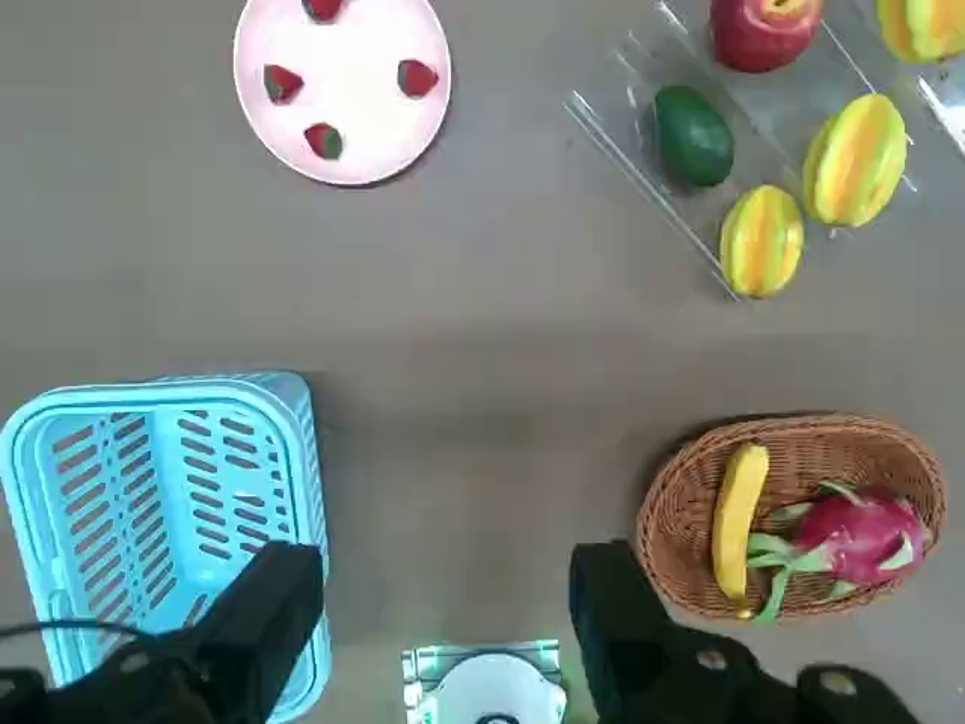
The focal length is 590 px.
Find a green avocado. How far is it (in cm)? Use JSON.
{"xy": [695, 142], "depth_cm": 50.9}
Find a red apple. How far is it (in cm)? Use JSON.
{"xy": [759, 36], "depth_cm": 42.1}
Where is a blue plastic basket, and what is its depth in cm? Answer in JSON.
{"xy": [145, 489], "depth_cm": 60.6}
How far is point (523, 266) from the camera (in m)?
0.612
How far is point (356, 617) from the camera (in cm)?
71.3
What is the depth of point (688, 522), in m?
0.685
